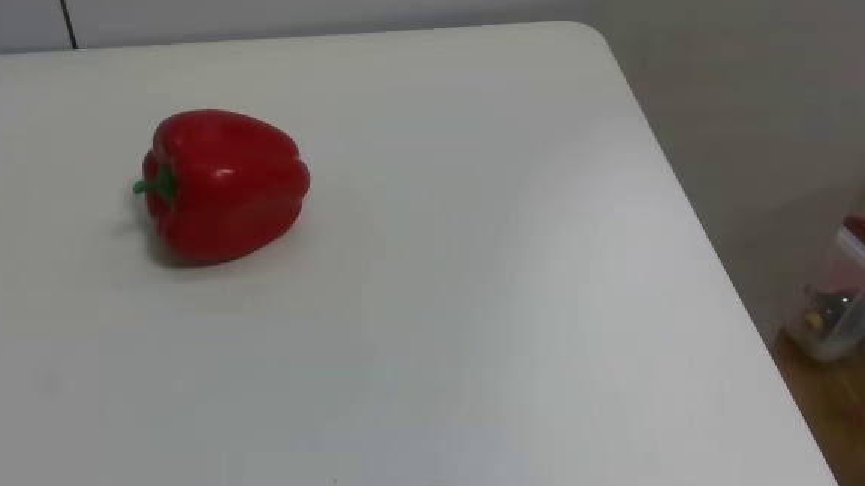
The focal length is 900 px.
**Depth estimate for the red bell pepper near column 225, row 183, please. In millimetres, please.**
483

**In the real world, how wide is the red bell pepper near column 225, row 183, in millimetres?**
90

